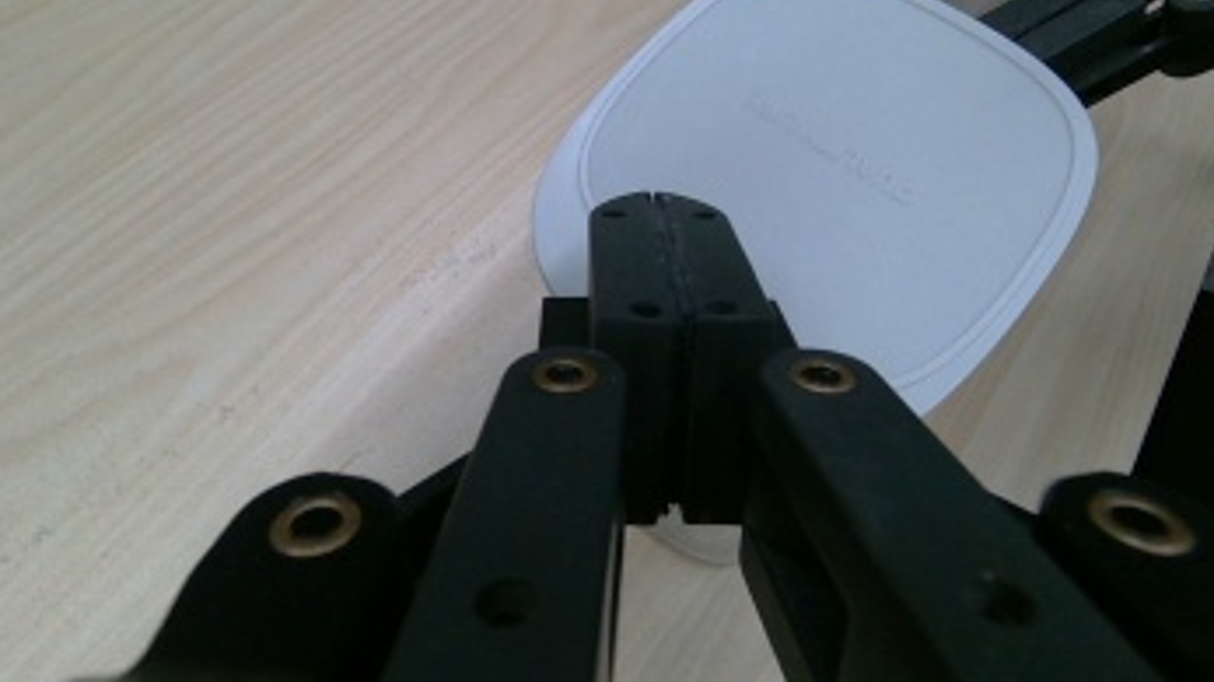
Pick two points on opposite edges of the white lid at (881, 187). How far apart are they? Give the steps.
Actual span ≈ 7.5 cm
Opposite edges: (598, 95), (1064, 247)
Span in the image = sqrt((1064 - 598)^2 + (247 - 95)^2) = 490 px
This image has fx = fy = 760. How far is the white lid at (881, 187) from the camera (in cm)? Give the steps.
Distance = focal length * actual span / span in the image = 760 * 7.5 / 490 = 11.6 cm
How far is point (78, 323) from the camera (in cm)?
22.8
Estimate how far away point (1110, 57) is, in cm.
14.9
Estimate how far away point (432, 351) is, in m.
0.233
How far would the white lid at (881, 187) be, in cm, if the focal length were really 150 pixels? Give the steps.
Distance = focal length * actual span / span in the image = 150 * 7.5 / 490 = 2.3 cm
